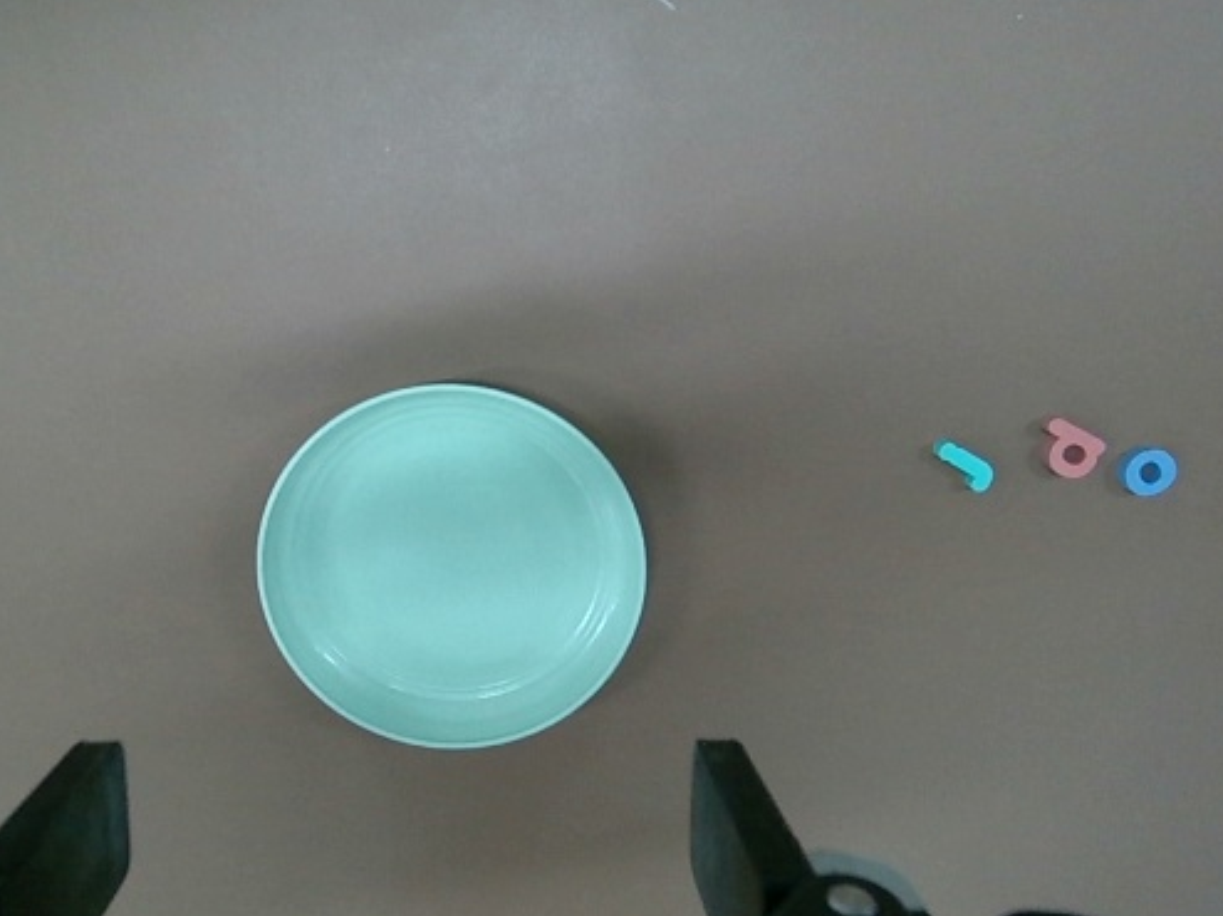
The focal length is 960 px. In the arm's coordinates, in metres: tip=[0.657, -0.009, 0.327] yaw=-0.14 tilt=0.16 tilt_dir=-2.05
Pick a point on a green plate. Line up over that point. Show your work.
Green plate: pixel (451, 555)
Where the gripper would land: (487, 365)
Offset right in the picture ~ -0.019 m
Offset up in the picture ~ -0.099 m
Picture right, in the arm's axes = (cos(yaw), sin(yaw)) = (cos(-0.14), sin(-0.14)) = (0.990, -0.140)
Picture up, in the arm's axes = (-sin(yaw), cos(yaw)) = (0.140, 0.990)
Move = offset right * picture right + offset up * picture up = -0.019 * (0.990, -0.140) + (-0.099) * (0.140, 0.990) = (-0.033, -0.095) m
Goal = tip + move = (0.657, -0.009) + (-0.033, -0.095) = (0.624, -0.104) m
Length of the move = sqrt((-0.033)**2 + (-0.095)**2) = 0.101 m
Already lined up (within 0.02 m)? 0.101 >= 0.02, so no
